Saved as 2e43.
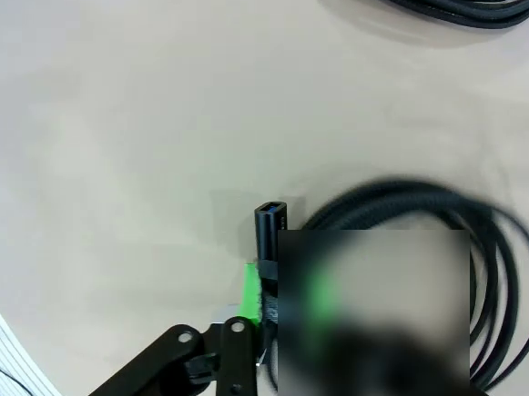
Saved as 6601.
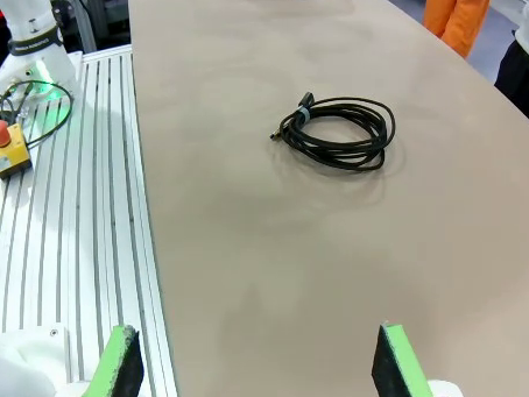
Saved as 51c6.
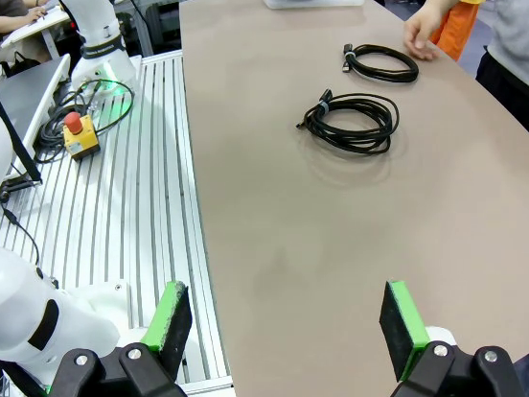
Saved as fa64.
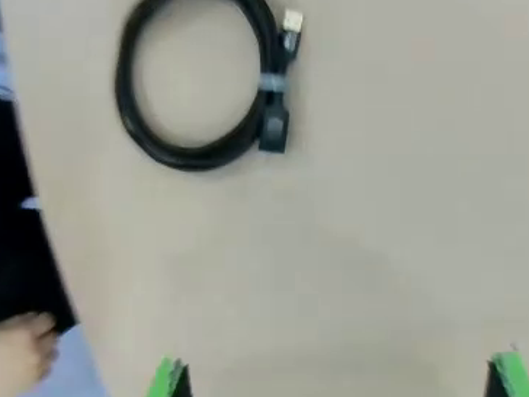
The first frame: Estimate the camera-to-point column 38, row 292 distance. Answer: around 7.1 in
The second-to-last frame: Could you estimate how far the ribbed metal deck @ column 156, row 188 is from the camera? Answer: around 26.1 in
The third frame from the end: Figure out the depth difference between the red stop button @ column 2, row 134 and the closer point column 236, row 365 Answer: around 13.0 in
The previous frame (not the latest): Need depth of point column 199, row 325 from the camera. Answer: around 19.0 in
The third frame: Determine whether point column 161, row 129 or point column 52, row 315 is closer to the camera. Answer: point column 52, row 315
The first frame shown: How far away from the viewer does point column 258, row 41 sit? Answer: around 5.4 in
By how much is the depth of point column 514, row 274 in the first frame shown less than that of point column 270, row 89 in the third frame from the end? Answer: 19.1 in
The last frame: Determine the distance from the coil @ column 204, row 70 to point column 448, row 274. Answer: around 9.0 in
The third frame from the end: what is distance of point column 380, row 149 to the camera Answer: around 18.9 in
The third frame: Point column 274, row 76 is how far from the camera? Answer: around 24.9 in
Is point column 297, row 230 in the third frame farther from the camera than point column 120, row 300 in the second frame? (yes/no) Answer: no
